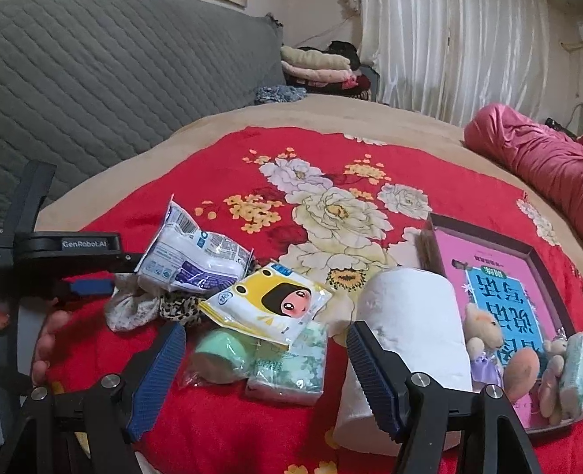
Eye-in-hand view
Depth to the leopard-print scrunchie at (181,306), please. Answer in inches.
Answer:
8.3 in
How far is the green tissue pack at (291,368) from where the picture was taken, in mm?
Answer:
175 mm
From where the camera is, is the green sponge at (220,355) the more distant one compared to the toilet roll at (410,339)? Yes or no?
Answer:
yes
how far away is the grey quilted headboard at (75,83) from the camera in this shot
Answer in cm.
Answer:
40.5 cm
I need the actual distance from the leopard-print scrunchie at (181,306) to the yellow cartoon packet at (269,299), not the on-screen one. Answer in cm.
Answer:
7.6 cm
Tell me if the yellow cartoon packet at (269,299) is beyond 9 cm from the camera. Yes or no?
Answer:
yes
